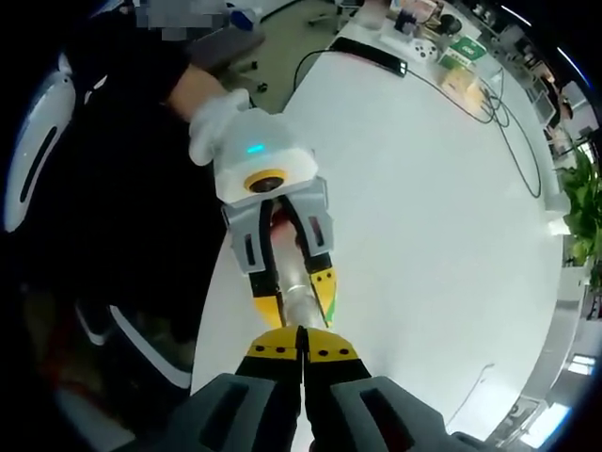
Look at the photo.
Tell me how far it is between pixel (450, 208) and pixel (396, 198). (in millimeters) -> about 104 mm
How far is pixel (396, 198) from me, looking through this camera, in millimeters? -> about 250 mm
camera to pixel (429, 188) distance pls
(in millimeters) -> about 256 mm
Work out how far pixel (429, 188) is from pixel (475, 252). (in millimeters) -> about 144 mm
Estimate the distance from the camera to pixel (450, 208). (in millimeters) -> about 257 mm
